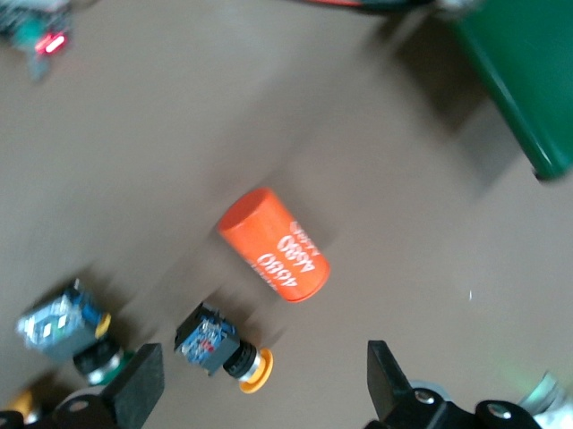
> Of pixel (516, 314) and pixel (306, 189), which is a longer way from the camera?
pixel (516, 314)
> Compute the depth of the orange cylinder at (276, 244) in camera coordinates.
about 0.237 metres
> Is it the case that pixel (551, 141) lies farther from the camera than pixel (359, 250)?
no
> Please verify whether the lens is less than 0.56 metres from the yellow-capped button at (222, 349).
yes
